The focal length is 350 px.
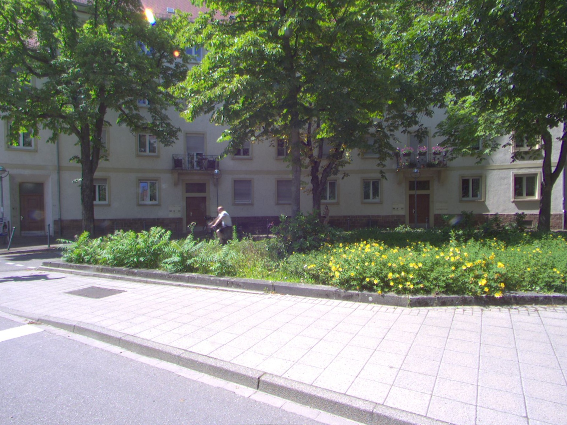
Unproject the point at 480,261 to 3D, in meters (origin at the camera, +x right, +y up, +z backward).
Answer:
(2.81, -0.68, -5.15)

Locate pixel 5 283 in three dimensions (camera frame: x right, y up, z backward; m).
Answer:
(-6.46, -1.59, -7.73)

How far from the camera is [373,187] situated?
25.2m

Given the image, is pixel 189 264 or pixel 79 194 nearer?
pixel 189 264

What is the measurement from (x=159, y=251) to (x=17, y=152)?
16.3 metres

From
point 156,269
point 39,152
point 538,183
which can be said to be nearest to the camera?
point 156,269

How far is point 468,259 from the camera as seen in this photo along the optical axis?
17.6ft

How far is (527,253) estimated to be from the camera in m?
6.08

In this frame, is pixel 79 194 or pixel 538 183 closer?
pixel 79 194

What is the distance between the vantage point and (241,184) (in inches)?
946

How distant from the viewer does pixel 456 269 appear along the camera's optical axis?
5333mm

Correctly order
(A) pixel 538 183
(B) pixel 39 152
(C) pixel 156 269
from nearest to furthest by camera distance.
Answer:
(C) pixel 156 269, (B) pixel 39 152, (A) pixel 538 183

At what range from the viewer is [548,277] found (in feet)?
16.7

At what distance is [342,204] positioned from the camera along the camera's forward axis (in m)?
24.6

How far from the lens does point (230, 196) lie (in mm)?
23712

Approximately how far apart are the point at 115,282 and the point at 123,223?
1533cm

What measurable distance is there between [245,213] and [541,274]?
64.8ft

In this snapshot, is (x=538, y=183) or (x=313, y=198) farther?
(x=538, y=183)

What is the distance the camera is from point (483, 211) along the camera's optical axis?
23437mm

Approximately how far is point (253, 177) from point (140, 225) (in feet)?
26.4

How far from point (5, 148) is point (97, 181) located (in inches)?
192

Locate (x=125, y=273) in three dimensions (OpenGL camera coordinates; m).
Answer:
(-3.68, -1.37, -7.91)

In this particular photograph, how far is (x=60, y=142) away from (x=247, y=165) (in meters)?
11.4
